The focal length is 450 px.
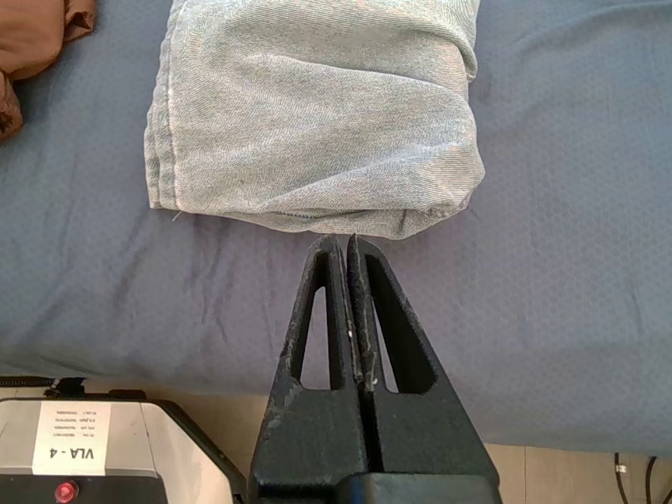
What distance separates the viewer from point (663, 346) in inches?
14.00

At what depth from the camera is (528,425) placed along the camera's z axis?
0.369 meters

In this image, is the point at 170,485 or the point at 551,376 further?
the point at 170,485

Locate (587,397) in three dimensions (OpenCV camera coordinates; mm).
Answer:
(194, 113, 360)

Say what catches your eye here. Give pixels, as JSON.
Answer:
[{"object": "denim garment", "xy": [311, 111]}]

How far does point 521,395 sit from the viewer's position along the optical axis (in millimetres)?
359

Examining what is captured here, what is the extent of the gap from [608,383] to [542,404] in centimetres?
5.2

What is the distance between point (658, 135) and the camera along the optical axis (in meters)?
0.393

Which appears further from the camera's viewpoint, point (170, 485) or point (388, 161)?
point (170, 485)

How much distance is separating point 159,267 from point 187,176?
76 millimetres

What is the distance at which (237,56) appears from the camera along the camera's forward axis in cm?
32.4

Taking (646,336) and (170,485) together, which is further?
(170,485)

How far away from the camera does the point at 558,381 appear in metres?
0.358

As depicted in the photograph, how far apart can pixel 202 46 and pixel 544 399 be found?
37.1cm

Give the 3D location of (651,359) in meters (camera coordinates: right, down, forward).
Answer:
(0.240, 0.082, 0.358)

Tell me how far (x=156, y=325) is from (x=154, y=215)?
8.7cm

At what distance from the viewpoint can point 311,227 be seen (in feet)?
1.095

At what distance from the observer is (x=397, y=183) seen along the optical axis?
0.301 meters
